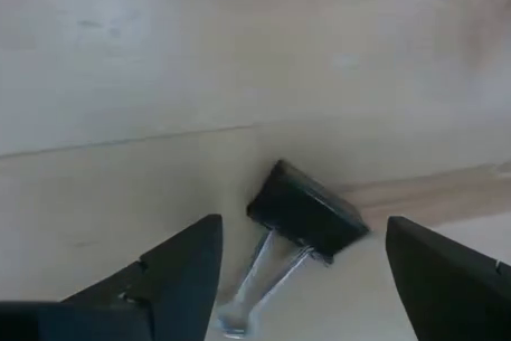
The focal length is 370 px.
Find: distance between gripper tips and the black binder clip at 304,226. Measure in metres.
0.005m

